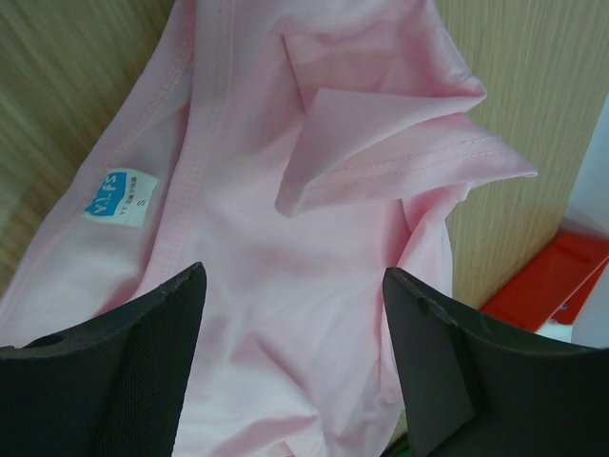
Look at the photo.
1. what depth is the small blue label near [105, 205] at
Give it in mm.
around 153 mm
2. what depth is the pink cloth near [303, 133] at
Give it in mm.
around 167 mm
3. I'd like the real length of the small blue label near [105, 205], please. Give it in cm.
around 2 cm
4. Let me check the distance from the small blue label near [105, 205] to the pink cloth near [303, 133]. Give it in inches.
around 4 in
